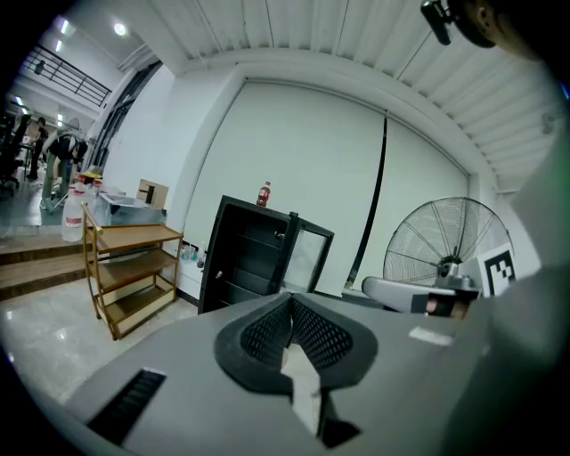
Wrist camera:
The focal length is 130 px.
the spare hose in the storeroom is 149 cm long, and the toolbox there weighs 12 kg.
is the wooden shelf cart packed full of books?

no, there aren't any books on the cart's shelves.

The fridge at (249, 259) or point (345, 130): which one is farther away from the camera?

point (345, 130)

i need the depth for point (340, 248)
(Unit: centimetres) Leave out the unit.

114.6

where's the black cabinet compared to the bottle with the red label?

under the bottle

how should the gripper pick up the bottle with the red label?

grip it gently around the middle, keeping it upright

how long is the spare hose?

the spare hose is 149 cm long.

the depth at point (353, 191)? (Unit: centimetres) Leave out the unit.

113.4

